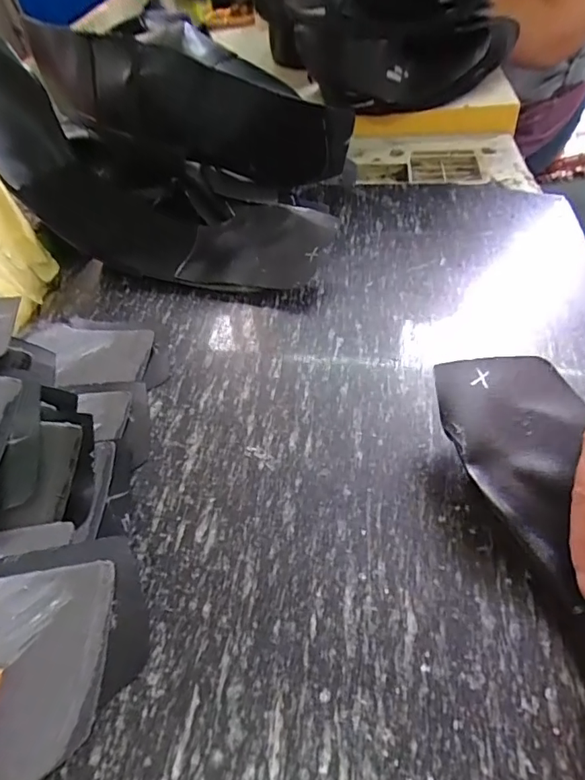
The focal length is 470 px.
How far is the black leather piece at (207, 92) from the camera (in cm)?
39.0
